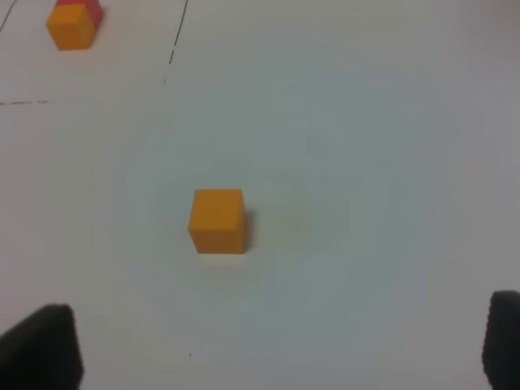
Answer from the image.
- How much do the fingers need to go left or right to get in line with the square at [219, 218]?
- 35 mm to the left.
- Compute the depth of the square at [219, 218] in camera coordinates.
- 393 mm.
